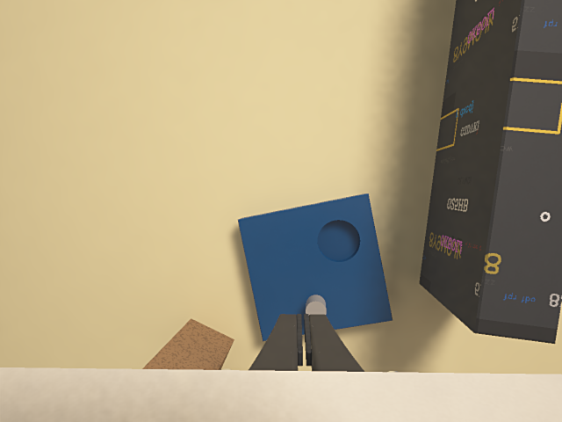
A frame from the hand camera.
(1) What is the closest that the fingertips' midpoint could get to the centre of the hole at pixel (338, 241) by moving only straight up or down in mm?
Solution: 23 mm
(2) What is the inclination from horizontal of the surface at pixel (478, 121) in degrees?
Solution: 90°
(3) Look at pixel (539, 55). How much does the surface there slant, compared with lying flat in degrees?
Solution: 0°
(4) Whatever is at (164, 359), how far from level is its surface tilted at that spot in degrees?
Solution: 90°
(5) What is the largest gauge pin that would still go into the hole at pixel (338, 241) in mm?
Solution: 25 mm
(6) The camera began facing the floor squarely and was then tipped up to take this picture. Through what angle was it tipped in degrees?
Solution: 6°
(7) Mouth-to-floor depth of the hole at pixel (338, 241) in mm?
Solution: 6 mm
